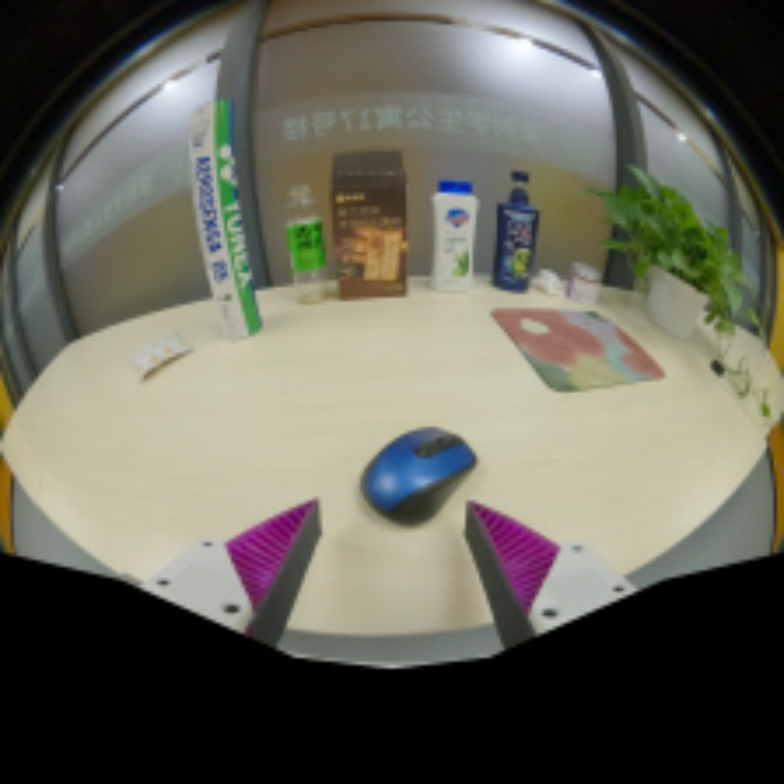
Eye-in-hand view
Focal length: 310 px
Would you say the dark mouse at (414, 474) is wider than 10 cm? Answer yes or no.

No.

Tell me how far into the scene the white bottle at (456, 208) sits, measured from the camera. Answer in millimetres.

426

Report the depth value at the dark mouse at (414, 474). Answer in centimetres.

19.8

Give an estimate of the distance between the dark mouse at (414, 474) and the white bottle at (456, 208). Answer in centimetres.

42.9

